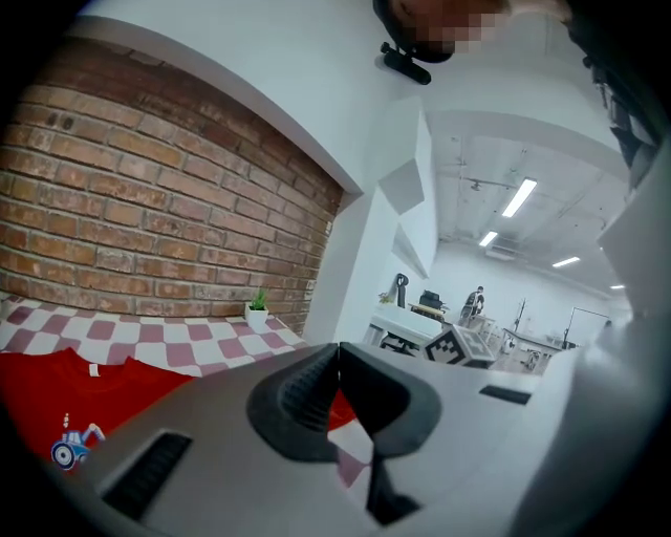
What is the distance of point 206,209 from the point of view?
36.9 cm

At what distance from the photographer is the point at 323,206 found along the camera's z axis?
736 millimetres

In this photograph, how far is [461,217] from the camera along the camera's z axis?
341.0 cm

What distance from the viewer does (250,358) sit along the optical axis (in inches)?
13.67

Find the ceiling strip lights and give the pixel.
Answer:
(521, 196)

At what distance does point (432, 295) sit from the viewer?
3466mm

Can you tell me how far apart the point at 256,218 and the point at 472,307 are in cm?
533.0

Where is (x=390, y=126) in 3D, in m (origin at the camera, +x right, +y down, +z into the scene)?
(0.301, -0.778, 0.678)

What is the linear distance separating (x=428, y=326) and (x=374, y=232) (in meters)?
0.94

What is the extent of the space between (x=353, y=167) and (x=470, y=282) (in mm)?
5837

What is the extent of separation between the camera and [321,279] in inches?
32.10

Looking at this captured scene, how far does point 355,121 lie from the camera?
1.817 feet

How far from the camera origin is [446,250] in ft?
16.38

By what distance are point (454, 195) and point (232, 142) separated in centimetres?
379.8

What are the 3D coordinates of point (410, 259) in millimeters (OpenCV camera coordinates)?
(1230, -131, 2481)

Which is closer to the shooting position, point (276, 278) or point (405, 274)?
point (276, 278)

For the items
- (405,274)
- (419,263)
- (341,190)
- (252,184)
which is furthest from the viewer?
(419,263)

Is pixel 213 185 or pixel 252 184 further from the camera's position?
pixel 252 184
